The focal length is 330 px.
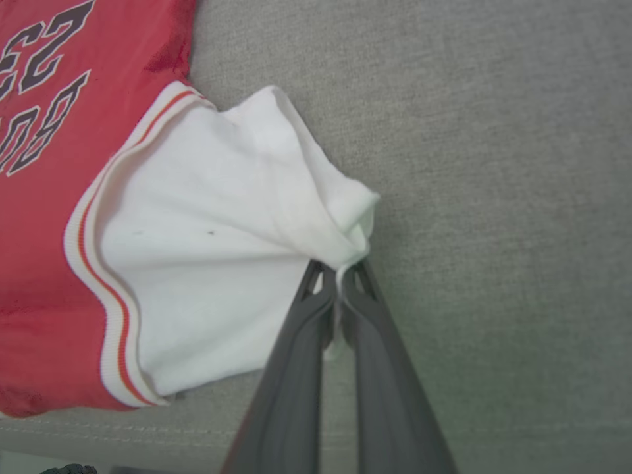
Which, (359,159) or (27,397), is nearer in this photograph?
(359,159)

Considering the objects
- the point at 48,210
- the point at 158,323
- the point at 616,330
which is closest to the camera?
the point at 616,330

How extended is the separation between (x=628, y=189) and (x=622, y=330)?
4.5 centimetres

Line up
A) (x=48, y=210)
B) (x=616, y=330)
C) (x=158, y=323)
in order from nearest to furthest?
(x=616, y=330) < (x=158, y=323) < (x=48, y=210)

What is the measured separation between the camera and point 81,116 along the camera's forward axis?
179 mm

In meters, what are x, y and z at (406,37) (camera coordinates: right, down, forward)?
(0.038, -0.085, 0.132)

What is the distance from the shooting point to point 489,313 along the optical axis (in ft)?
0.34

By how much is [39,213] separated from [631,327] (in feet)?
0.80

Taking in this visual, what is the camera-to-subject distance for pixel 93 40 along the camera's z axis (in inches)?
7.90

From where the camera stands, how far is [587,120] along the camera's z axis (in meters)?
0.10

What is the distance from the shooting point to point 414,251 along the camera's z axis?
0.11 meters

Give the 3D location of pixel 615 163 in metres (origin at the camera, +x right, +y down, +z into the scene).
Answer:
(0.100, -0.025, 0.098)

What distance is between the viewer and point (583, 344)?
9.3 centimetres

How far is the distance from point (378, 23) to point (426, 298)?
0.395 ft

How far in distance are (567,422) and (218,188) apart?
14.0 centimetres

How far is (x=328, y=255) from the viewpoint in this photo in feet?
0.33

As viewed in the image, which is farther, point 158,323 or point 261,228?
point 158,323

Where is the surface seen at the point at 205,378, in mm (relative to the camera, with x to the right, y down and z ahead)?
(-45, 58, 133)

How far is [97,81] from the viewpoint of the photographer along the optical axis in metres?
0.18

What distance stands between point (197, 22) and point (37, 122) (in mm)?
116

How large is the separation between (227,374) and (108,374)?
5.2cm

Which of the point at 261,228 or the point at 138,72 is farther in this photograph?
the point at 138,72

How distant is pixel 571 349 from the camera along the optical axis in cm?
9.4
